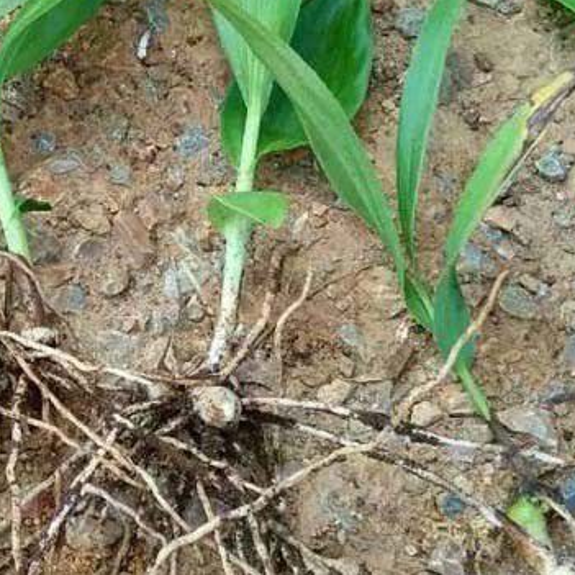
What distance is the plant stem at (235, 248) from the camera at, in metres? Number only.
0.578
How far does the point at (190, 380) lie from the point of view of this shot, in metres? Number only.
0.560
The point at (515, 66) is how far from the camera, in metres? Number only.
0.624
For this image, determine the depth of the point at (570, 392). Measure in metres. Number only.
0.591
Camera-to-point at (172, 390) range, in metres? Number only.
0.563
